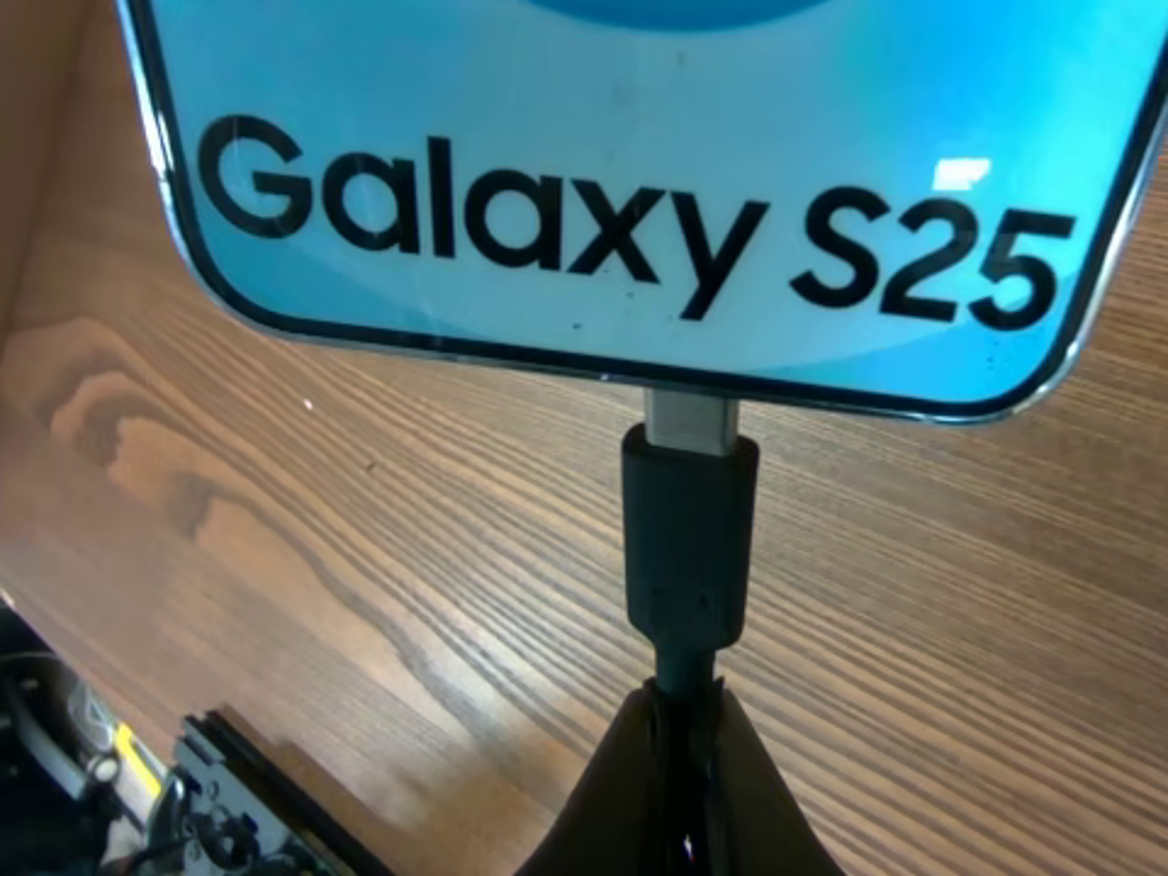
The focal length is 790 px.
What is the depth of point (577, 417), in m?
0.372
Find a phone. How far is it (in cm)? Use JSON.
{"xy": [748, 198], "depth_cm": 5.2}
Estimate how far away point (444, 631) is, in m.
0.401
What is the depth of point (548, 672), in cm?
36.8
